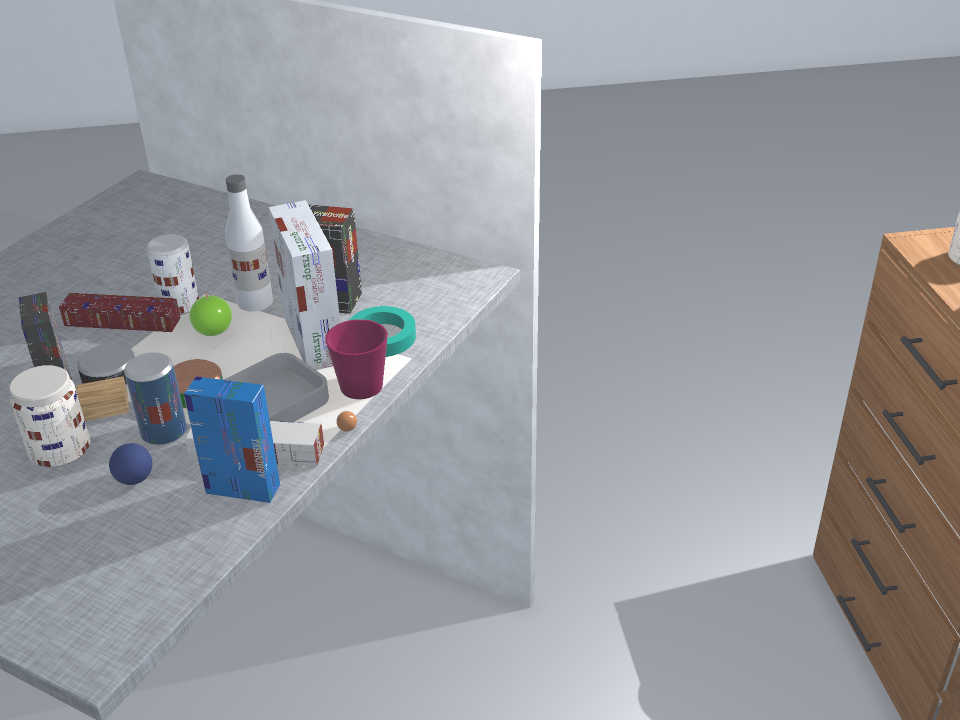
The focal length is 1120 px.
Input: What's the as-the-crow-flies distance from the can located at [173, 270] to pixel [251, 709]?
Output: ~1.00 meters
Input: How do the cup located at [360, 367] and pixel [624, 422] compare, which is closer to the camera?
Output: Should be the cup located at [360, 367].
Input: I'd like to know the distance between the cup located at [360, 367] and the block located at [103, 398].
Output: Looks like 0.38 meters.
Input: Work out how far pixel [243, 215] is from the camera's viewpoint.
Output: Approximately 1.79 meters.
